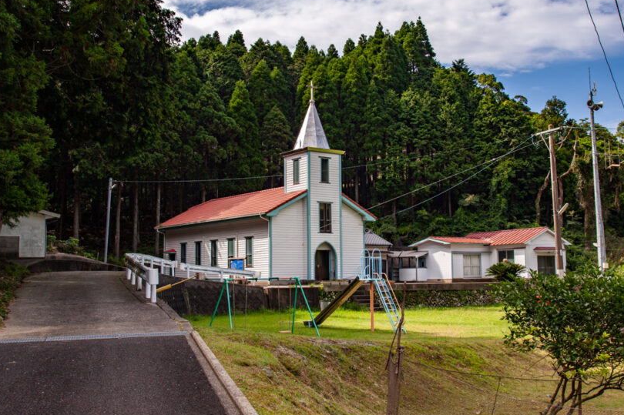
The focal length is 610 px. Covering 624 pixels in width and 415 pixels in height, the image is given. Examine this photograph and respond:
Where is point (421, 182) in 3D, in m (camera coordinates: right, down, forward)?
(9.69, -2.25, 53.67)

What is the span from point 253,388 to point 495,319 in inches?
639

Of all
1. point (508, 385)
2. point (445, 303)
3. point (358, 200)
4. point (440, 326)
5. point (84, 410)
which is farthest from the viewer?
point (358, 200)

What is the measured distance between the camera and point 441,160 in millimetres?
52834

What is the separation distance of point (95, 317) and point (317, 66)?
154 feet

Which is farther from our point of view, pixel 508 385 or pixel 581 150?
pixel 581 150

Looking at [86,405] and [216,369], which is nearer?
[86,405]

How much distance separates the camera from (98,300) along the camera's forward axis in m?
17.2

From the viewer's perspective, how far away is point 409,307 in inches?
1074

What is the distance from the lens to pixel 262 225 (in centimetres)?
2932

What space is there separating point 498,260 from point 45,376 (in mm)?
33757

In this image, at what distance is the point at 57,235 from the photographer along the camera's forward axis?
46337 mm

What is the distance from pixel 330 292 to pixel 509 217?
99.5 ft

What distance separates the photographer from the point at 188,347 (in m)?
10.5

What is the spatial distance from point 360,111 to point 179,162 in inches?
682

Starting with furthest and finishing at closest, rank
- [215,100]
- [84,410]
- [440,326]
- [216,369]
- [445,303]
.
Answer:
[215,100], [445,303], [440,326], [216,369], [84,410]

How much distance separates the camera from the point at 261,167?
48912 mm

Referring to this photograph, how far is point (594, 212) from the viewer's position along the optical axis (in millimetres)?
45566

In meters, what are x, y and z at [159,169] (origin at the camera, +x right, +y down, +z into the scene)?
(-10.91, -2.72, 43.95)

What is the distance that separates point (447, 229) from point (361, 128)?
447 inches

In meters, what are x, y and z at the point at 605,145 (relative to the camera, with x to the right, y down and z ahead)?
(27.17, -5.71, 55.97)

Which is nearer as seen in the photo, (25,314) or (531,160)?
(25,314)

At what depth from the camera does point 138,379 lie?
866 centimetres
